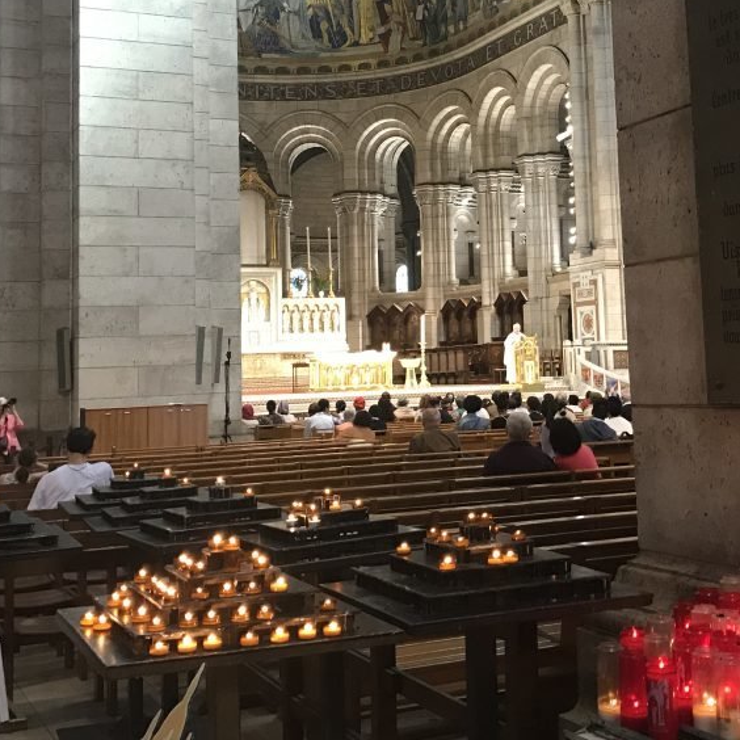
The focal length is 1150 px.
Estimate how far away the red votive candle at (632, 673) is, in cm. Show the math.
Edge pixels: (632, 625), (635, 731)
True size ≈ 20.9 cm
Size in pixels = √((635 − 632)² + (731 − 625)²) = 106 px
Depth = focal length × true size ÷ size in pixels = 1150 × 20.9 ÷ 106 = 226.7 cm
